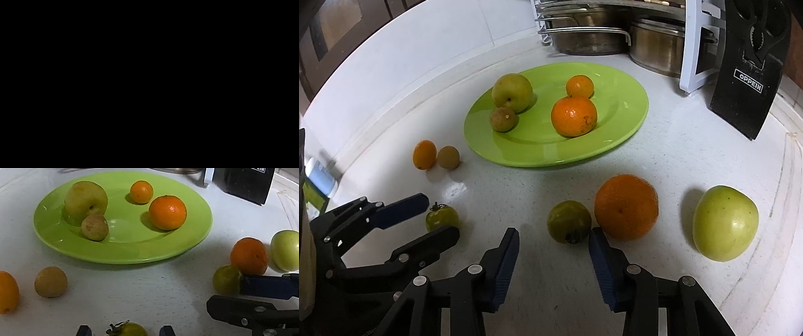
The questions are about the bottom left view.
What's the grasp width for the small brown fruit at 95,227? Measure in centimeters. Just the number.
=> 2.8
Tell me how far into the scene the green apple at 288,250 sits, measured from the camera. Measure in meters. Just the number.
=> 0.160
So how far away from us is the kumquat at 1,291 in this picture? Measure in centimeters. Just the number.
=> 13.6
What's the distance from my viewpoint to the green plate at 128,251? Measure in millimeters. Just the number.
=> 178
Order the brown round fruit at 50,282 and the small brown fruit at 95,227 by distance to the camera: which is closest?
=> brown round fruit
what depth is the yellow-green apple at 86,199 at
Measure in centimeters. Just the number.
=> 19.5
